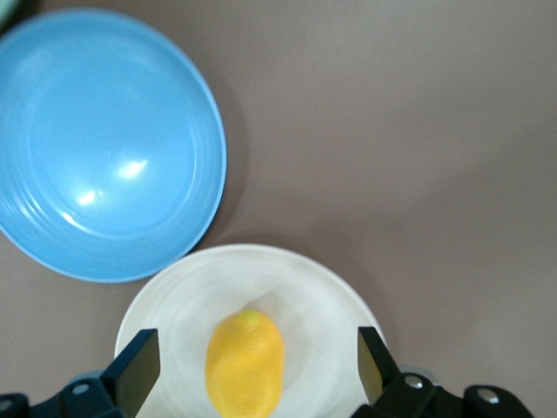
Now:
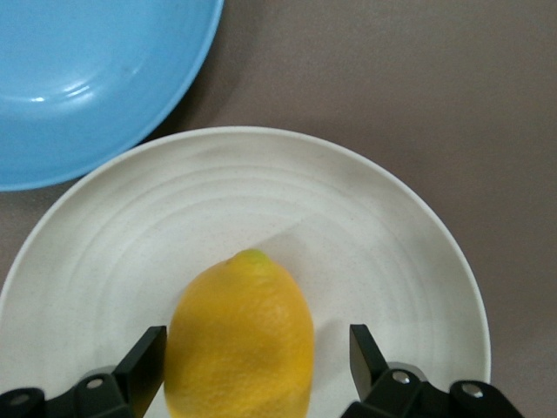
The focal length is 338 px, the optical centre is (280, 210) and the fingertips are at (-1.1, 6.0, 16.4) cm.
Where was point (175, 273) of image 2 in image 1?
[208, 317]
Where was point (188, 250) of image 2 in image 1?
[214, 303]
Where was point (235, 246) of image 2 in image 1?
[241, 300]
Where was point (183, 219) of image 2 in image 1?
[210, 287]
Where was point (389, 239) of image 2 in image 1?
[330, 295]
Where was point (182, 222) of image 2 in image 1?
[210, 289]
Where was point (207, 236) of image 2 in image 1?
[225, 295]
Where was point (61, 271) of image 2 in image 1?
[143, 322]
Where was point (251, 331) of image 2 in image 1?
[246, 356]
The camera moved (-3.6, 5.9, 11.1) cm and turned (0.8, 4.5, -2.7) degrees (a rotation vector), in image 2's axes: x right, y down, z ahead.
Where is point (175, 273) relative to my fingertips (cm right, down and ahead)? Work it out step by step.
In image 1: (208, 317)
Lens distortion: small
With the camera's turn undone = (208, 317) rotated by (-0.8, -4.5, 2.7) degrees = (174, 320)
Shift in y = 320 - 273 = 47 px
Pixels from centre = 320 - 210 = 110 px
Depth = (focal length · move down - pixels from centre · move ahead) / shift = (338 · 5.9 - 110 · 11.1) / 47 = (1994.2 - 1221) / 47 = 773.2 / 47 = 16.5 cm
Right of the camera = (x - centre x) · depth / focal length = (175 - 280) · 16.5 / 338 = -5.1 cm
Down from the camera = (y - centre y) · depth / focal length = (273 - 210) · 16.5 / 338 = 3.1 cm
Offset = (right, down, depth) - fingertips = (-5.1, 3.1, 16.5) - (-1.1, 6.0, 16.4) = (-4.0, -2.9, 0.1) cm
Would closing now pinch that exact spot? no
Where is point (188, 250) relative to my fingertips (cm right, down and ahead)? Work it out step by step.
In image 1: (214, 303)
Lens distortion: small
With the camera's turn undone = (214, 303) rotated by (-0.8, -4.5, 2.7) degrees = (181, 306)
Shift in y = 306 - 250 = 56 px
Pixels from centre = 306 - 210 = 96 px
Depth = (focal length · move down - pixels from centre · move ahead) / shift = (338 · 5.9 - 96 · 11.1) / 56 = (1994.2 - 1065.6) / 56 = 928.6 / 56 = 16.6 cm
Right of the camera = (x - centre x) · depth / focal length = (188 - 280) · 16.6 / 338 = -4.5 cm
Down from the camera = (y - centre y) · depth / focal length = (250 - 210) · 16.6 / 338 = 2.0 cm
Offset = (right, down, depth) - fingertips = (-4.5, 2.0, 16.6) - (-1.1, 6.0, 16.4) = (-3.4, -4.0, 0.2) cm
Would closing now pinch that exact spot? no
